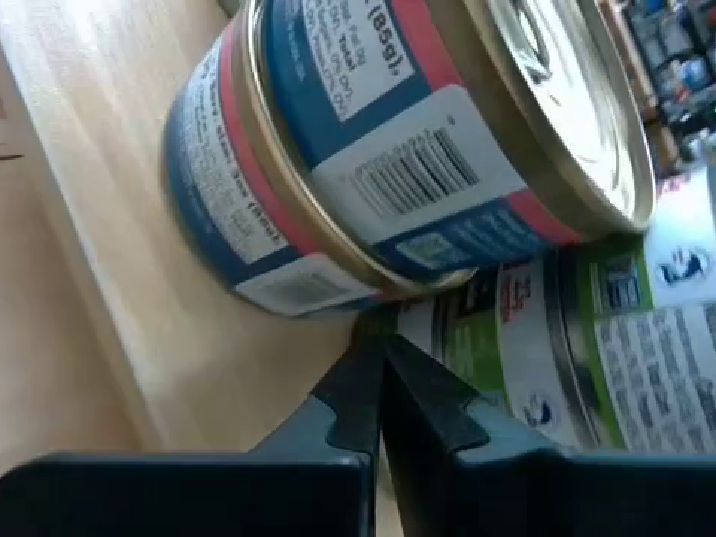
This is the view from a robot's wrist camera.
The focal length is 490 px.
Lateral offset direction of the tin near x=452, y=169 relative to the TCP: left or right?

Right

